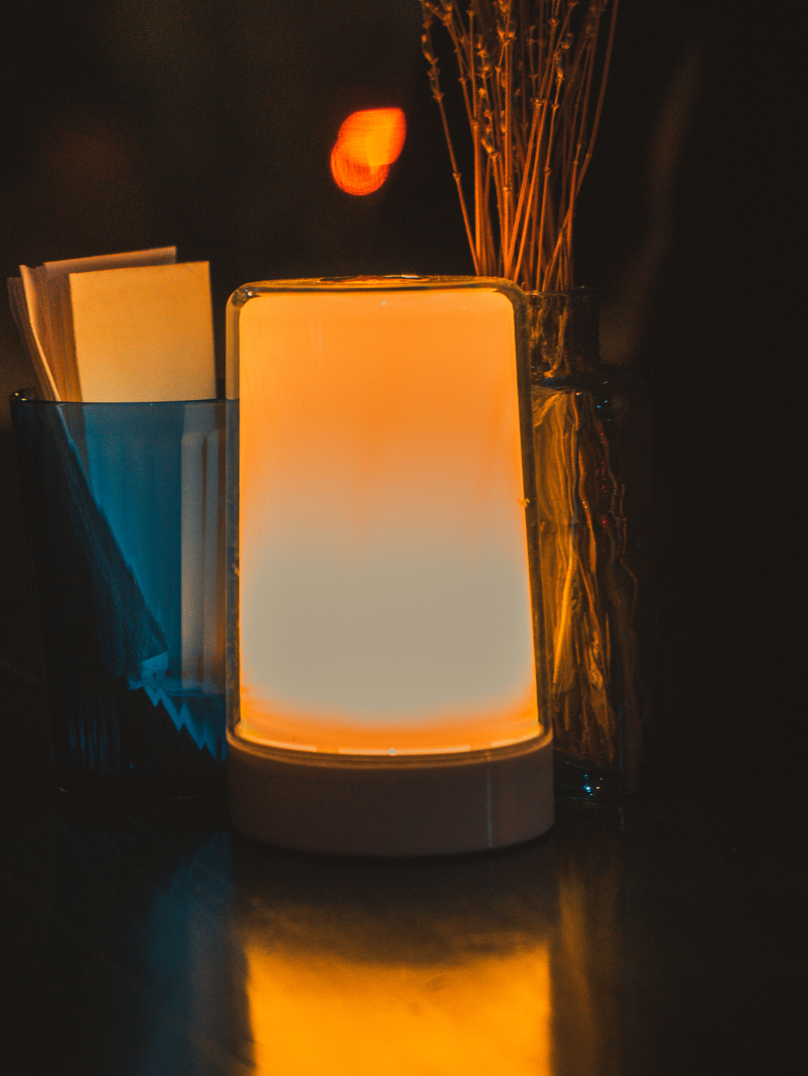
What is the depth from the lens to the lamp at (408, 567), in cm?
102.8
